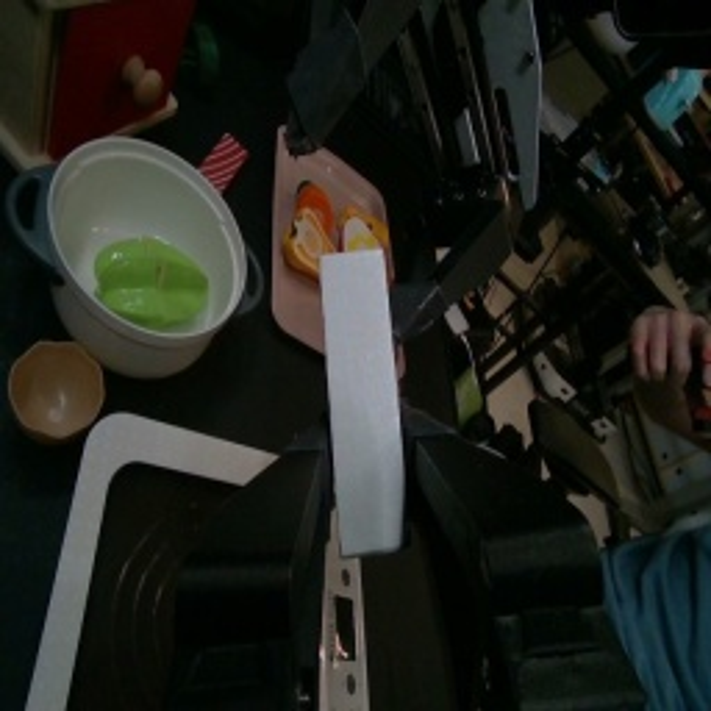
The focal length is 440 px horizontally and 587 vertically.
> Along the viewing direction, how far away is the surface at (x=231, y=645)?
Approx. 70 mm
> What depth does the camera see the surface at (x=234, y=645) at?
Approx. 70 mm
